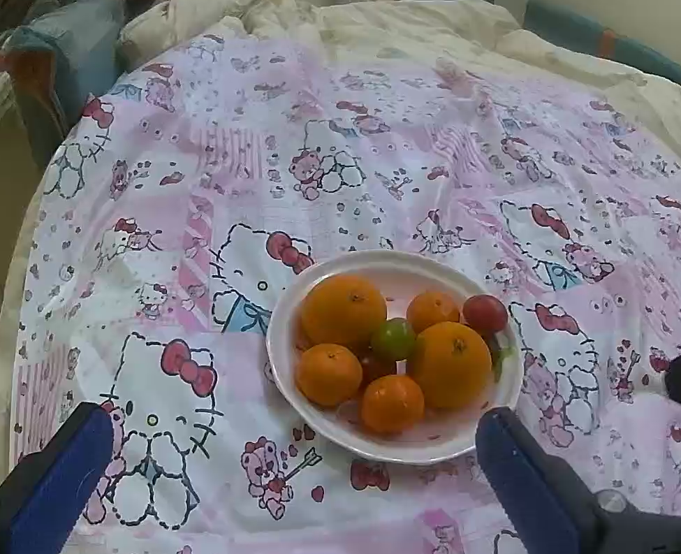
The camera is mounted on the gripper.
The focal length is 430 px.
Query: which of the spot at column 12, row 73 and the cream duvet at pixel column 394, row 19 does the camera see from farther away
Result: the cream duvet at pixel column 394, row 19
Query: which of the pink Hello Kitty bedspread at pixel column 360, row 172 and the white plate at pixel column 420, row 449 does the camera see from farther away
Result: the pink Hello Kitty bedspread
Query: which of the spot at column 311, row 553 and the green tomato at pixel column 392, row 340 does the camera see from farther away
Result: the green tomato at pixel column 392, row 340
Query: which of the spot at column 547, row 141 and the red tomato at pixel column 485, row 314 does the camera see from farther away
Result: the spot at column 547, row 141
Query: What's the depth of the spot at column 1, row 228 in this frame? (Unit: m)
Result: 0.650 meters
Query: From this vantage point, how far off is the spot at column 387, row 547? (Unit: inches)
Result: 8.8 inches
